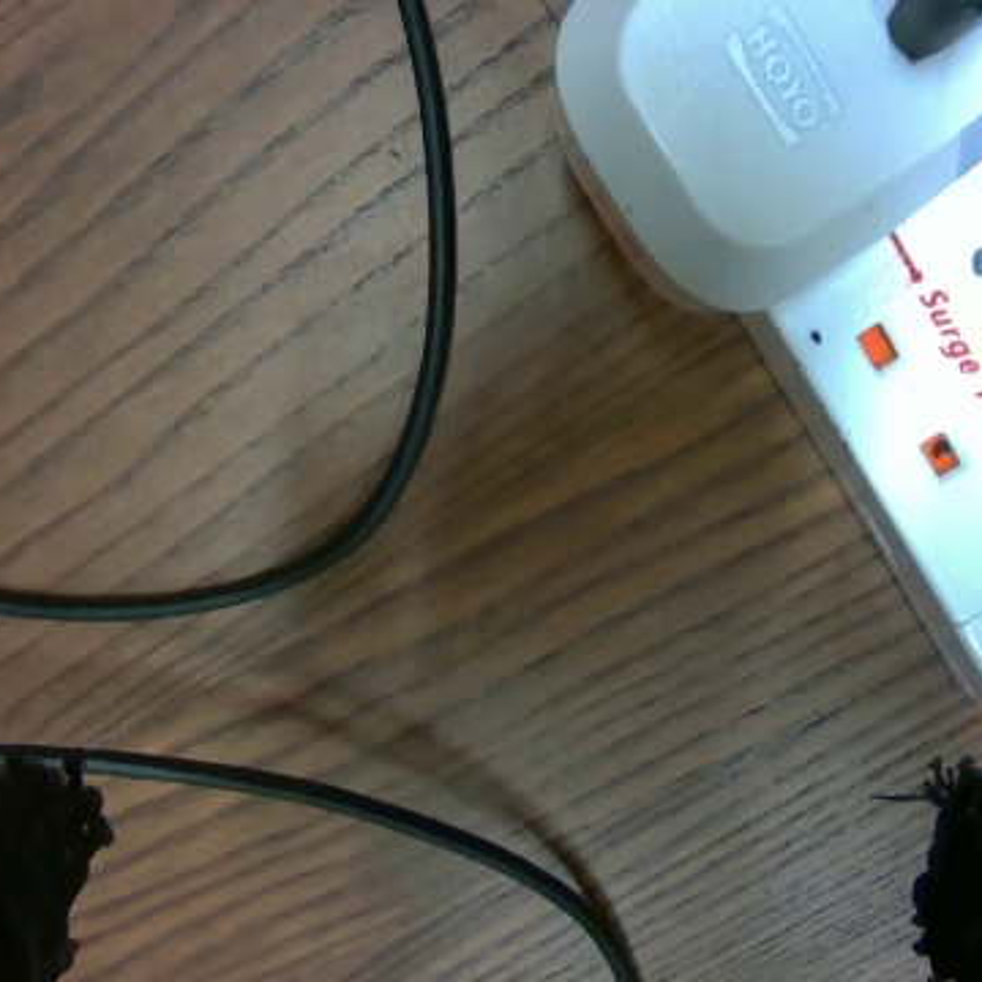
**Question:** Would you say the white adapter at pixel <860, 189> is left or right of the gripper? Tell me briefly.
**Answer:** Right, judging by the image.

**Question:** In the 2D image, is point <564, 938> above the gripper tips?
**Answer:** No.

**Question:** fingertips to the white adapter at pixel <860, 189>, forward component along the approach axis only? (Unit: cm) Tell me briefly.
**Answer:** Close to 4.6 centimeters.

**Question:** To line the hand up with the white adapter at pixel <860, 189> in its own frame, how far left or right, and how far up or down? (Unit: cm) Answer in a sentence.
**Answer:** Go 4.4 centimeters right and 5.9 centimeters up.

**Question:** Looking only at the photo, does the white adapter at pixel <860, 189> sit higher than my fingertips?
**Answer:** Yes.

